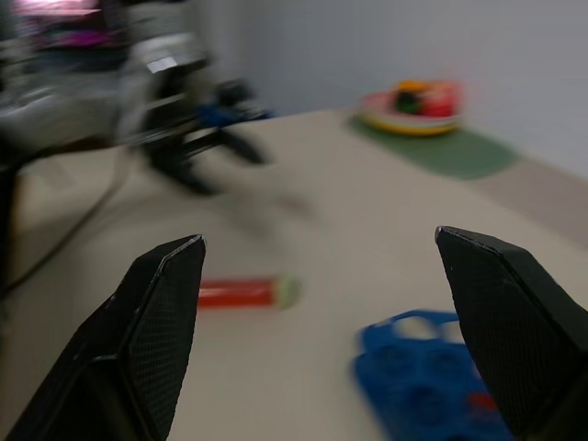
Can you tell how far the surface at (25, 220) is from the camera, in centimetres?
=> 47.7 centimetres
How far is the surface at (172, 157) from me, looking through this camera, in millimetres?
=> 346 millimetres
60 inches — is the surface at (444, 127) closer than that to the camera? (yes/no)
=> Yes
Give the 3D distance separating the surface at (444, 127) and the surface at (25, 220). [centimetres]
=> 70.9 centimetres
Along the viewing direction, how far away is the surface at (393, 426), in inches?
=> 9.8 inches
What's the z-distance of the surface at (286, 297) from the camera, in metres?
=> 0.346 metres
